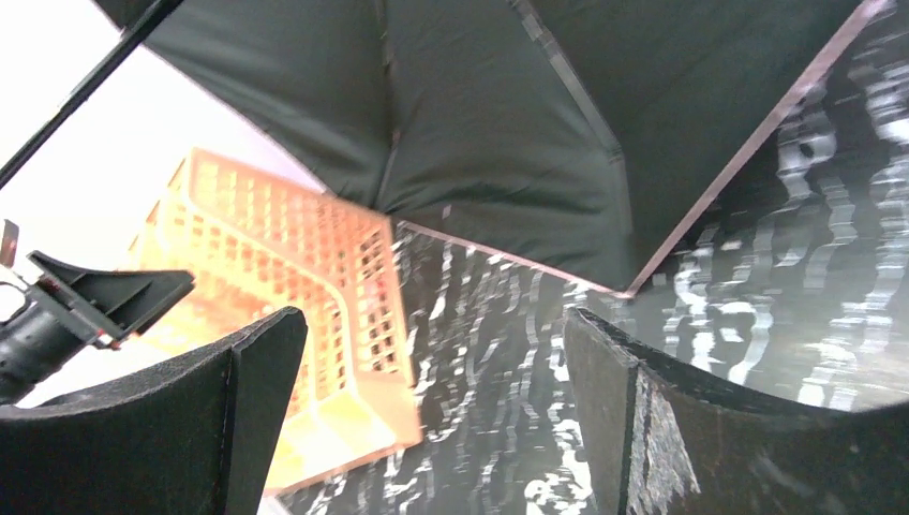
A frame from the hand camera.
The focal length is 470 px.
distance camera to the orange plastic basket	507 mm
